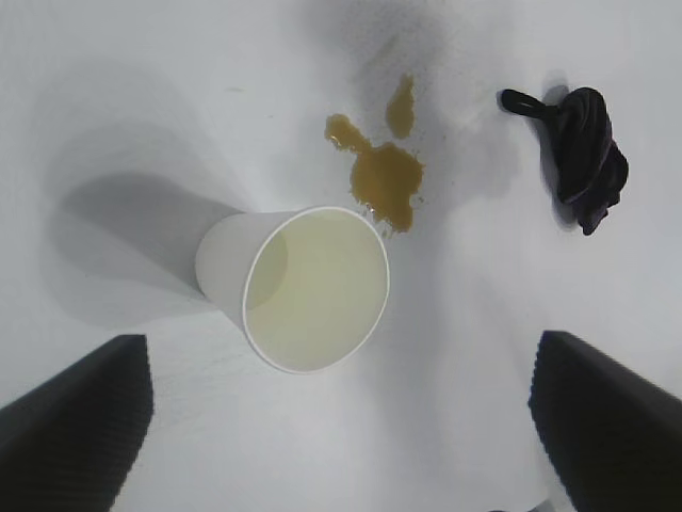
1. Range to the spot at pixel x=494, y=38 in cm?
About 35.9 centimetres.
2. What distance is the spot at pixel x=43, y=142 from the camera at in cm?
About 22.3 centimetres.
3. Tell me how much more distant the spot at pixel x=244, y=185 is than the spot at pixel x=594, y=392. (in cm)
About 17.6 centimetres.
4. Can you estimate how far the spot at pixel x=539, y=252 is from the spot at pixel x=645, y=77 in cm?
About 18.2 centimetres.
